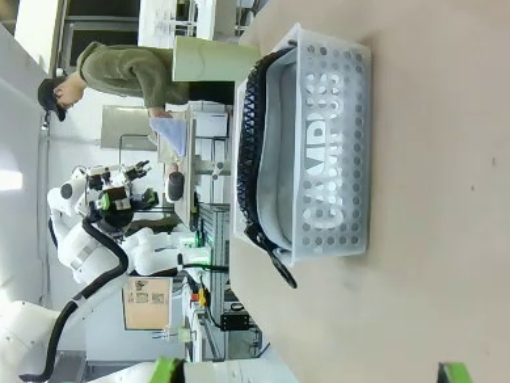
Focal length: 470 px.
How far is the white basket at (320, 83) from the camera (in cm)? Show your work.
True span ≈ 19.9 cm
Opposite edges: (312, 256), (316, 33)
Apparent span = √((316 − 312)² + (256 − 33)²) = 223 px
Depth = focal length × true span ÷ apparent span = 470 × 19.9 ÷ 223 = 41.9 cm
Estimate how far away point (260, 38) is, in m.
0.887
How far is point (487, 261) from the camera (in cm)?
27.2
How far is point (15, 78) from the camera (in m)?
3.636
